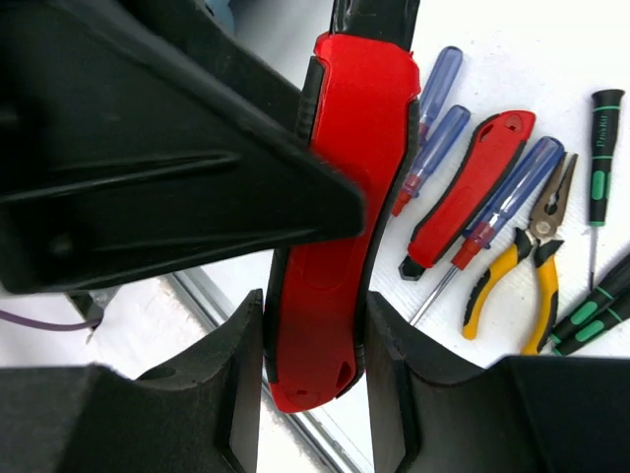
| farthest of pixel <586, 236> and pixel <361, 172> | pixel <586, 236> |
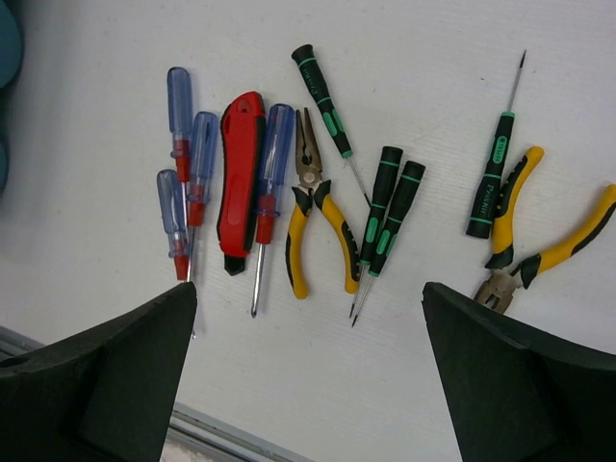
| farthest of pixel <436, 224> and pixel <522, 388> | pixel <436, 224> |
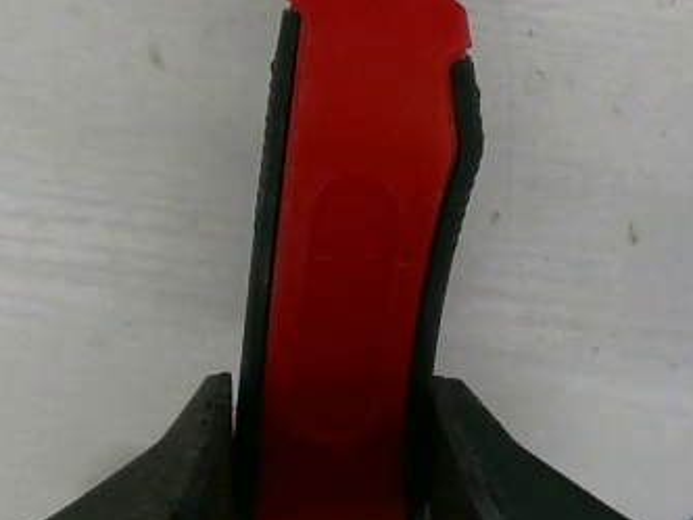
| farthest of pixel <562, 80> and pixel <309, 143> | pixel <562, 80> |
